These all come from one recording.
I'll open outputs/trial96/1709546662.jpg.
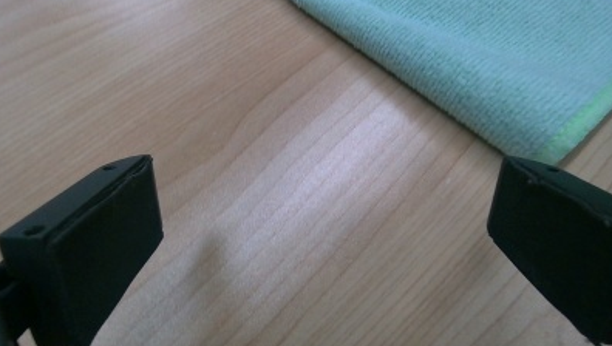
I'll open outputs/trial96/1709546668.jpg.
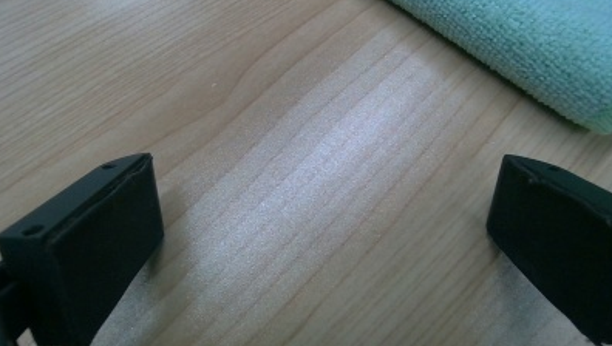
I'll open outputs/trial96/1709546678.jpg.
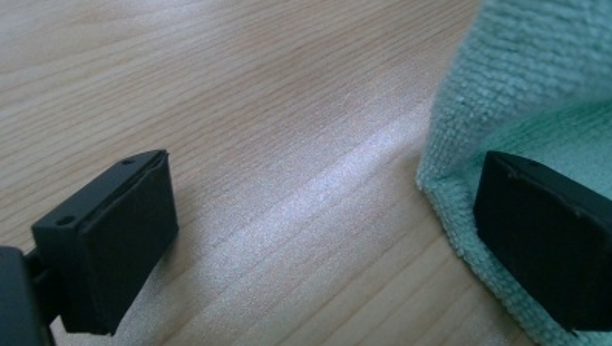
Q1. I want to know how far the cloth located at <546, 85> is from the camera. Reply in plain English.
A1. The camera sees the cloth located at <546, 85> at a depth of 70 mm.

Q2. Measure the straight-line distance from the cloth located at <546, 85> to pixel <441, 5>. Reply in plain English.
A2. The distance from the cloth located at <546, 85> to pixel <441, 5> is 86 mm.

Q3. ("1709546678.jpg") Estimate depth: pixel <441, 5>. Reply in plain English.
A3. The image puts pixel <441, 5> at a depth of 139 mm.

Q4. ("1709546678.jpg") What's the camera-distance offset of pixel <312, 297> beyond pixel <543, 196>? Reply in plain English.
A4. The depth offset of pixel <312, 297> relative to pixel <543, 196> is 22 mm.

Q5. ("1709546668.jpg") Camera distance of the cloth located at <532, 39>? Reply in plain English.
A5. The depth of the cloth located at <532, 39> is 105 mm.

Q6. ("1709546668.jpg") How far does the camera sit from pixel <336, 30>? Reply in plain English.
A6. By my estimate, pixel <336, 30> is 125 mm from the camera.

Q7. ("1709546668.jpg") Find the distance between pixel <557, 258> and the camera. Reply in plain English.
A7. The distance between the lens and pixel <557, 258> is 68 mm.

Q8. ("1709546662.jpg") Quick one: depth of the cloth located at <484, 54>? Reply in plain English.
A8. The cloth located at <484, 54> has a depth from the camera of 136 mm.

